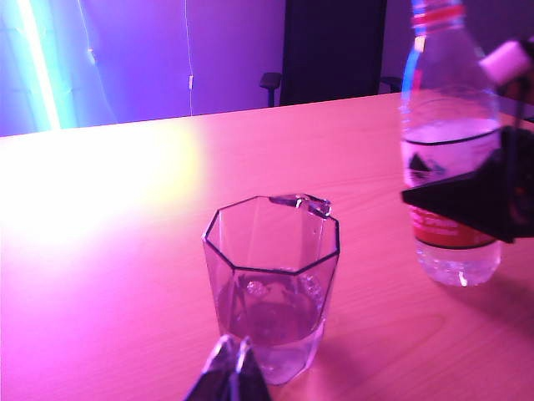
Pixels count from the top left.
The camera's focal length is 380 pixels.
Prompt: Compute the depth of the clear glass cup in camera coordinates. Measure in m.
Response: 0.278 meters

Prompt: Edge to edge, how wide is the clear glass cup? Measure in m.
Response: 0.069 meters

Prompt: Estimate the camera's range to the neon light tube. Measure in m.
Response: 1.582 meters

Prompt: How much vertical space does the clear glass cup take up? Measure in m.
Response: 0.106 meters

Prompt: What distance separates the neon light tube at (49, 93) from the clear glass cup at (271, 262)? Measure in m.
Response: 1.676 meters

